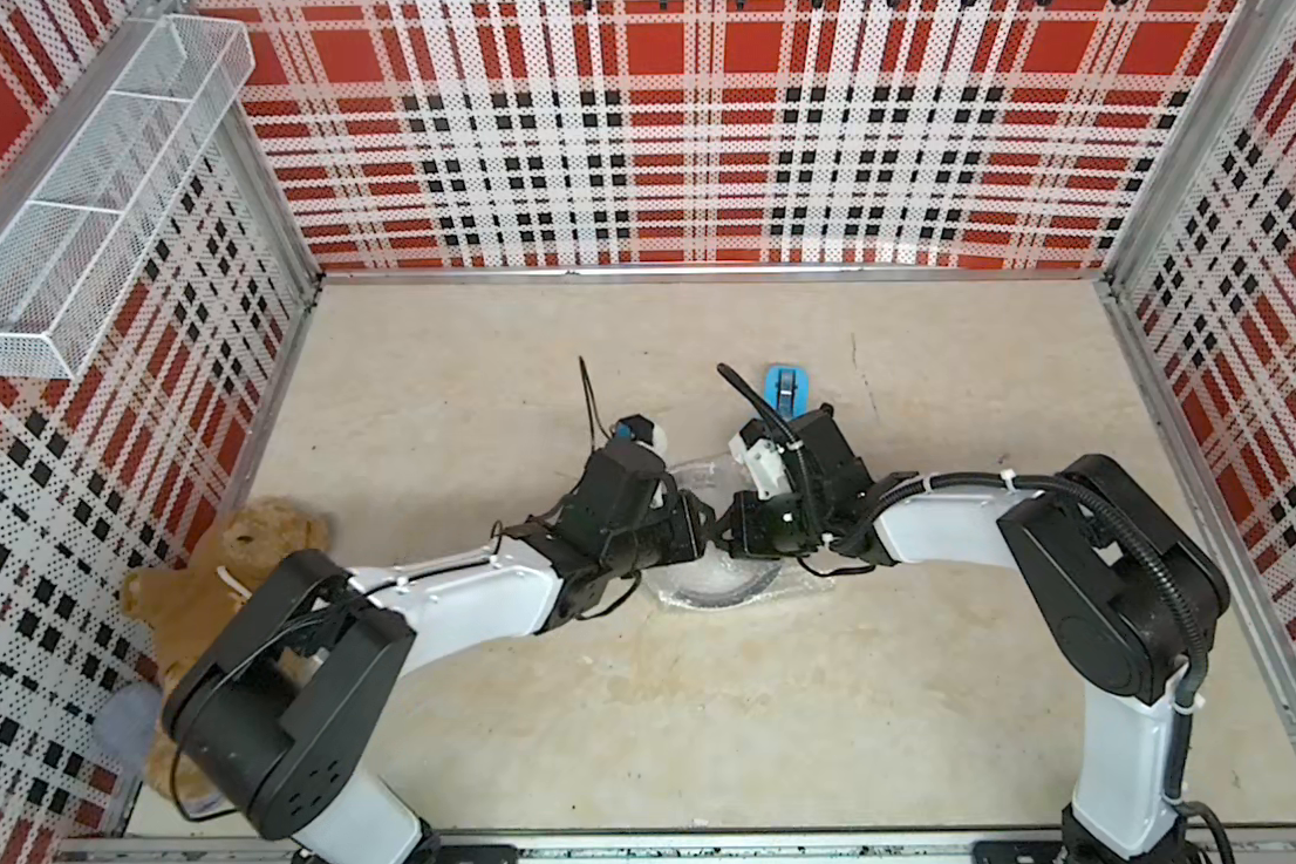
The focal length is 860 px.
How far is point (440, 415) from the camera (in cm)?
109.2
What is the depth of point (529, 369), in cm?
114.1
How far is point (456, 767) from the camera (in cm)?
82.8
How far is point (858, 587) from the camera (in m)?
0.935
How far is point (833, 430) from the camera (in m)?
0.803
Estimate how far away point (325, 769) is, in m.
0.458
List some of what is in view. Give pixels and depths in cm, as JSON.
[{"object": "blue tape dispenser", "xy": [786, 389], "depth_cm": 104.9}]
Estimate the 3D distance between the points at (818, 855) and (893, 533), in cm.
31.9
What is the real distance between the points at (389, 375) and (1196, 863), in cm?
101.5
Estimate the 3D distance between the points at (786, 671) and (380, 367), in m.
0.650
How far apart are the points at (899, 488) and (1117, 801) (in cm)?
26.8
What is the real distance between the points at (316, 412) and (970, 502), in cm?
81.1
